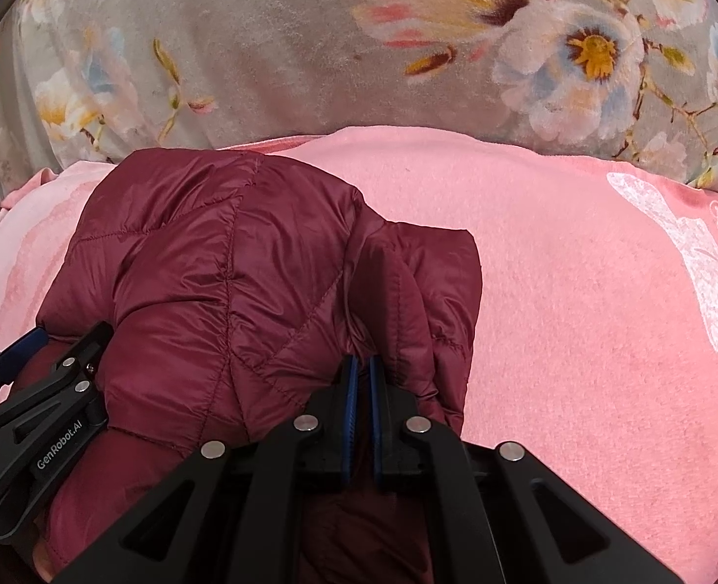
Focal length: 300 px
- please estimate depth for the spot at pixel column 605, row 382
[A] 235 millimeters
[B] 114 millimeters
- B
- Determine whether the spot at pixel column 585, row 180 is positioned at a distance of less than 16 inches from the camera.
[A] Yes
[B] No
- A
